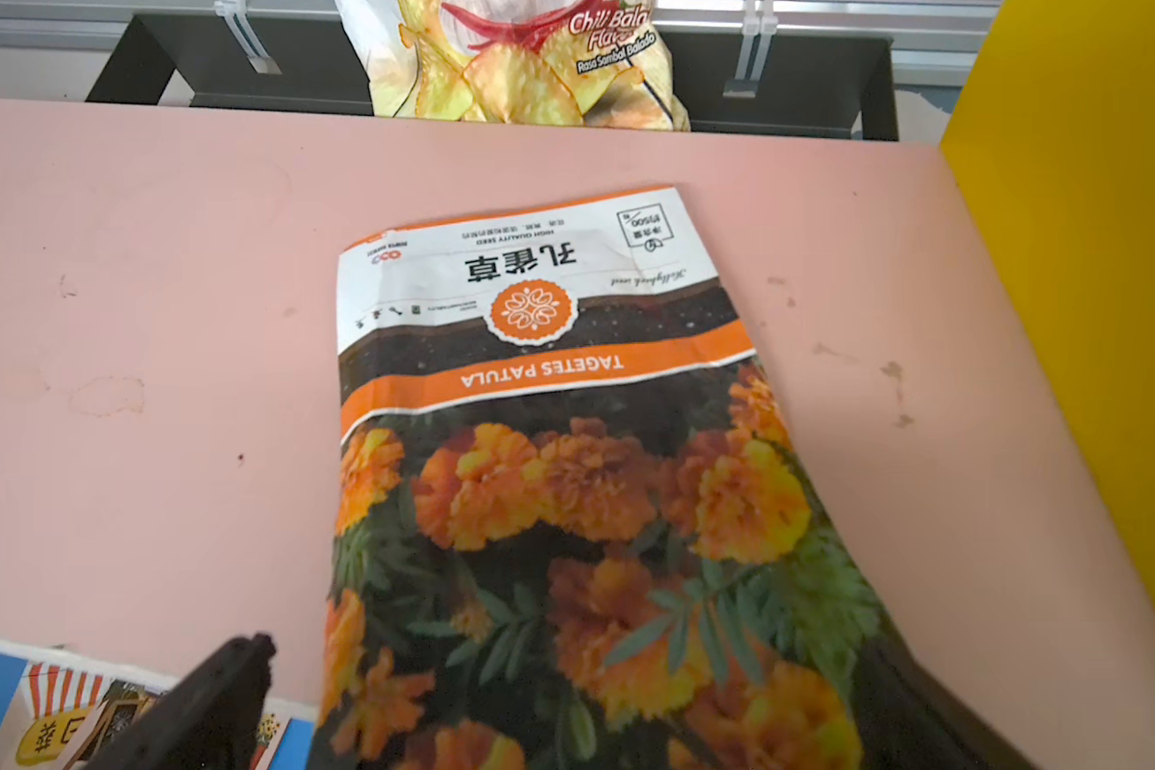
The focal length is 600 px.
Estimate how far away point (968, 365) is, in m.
0.154
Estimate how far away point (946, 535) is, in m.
0.125
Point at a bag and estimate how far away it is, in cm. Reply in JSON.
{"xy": [604, 610], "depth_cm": 11.4}
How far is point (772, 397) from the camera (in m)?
0.144
